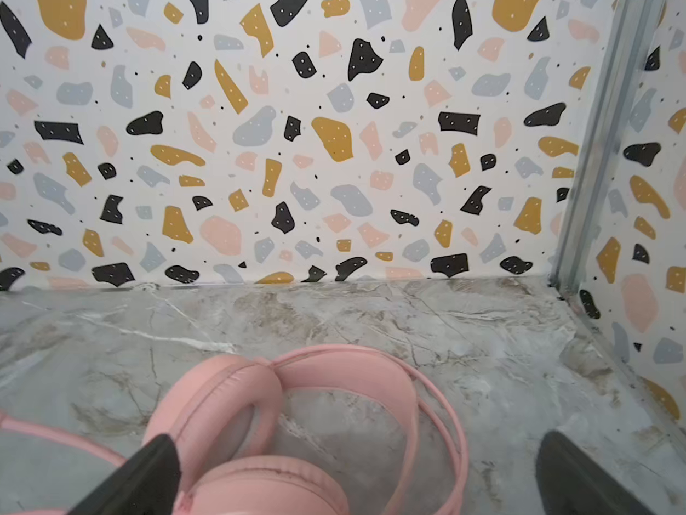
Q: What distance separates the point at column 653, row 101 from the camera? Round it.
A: Roughly 38 centimetres from the viewpoint.
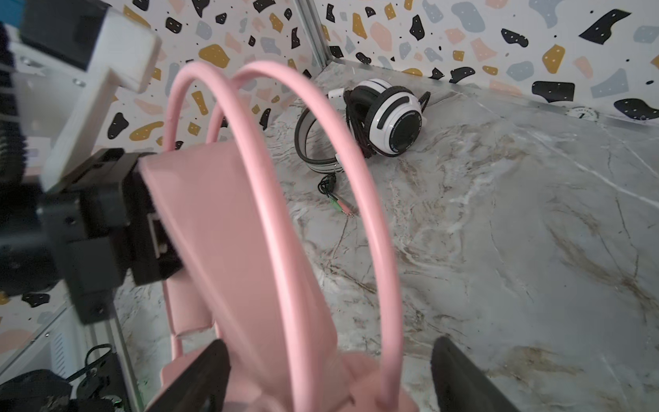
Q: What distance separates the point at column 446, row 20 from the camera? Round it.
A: Roughly 45 centimetres from the viewpoint.
